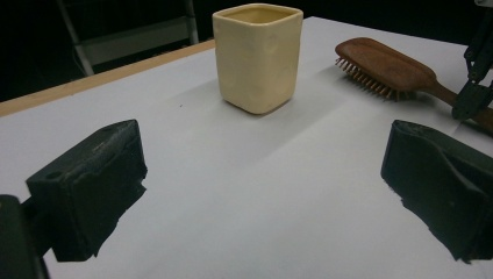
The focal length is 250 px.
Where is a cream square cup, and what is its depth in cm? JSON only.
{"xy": [257, 28], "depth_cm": 24.4}
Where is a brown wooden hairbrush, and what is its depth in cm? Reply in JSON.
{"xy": [377, 66], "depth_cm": 33.2}
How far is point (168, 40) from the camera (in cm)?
172.9
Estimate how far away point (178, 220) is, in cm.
20.4
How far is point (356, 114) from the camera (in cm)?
31.7
